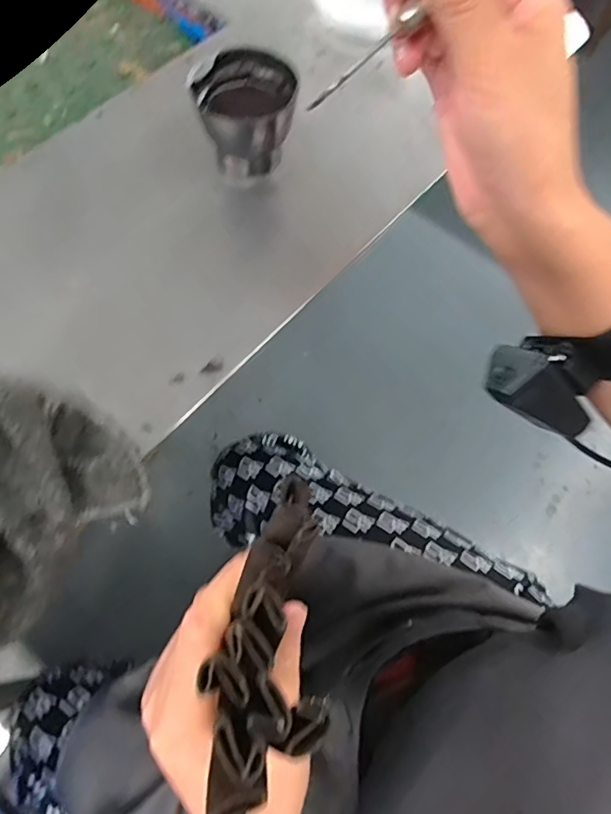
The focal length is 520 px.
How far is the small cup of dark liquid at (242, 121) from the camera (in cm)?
33.0
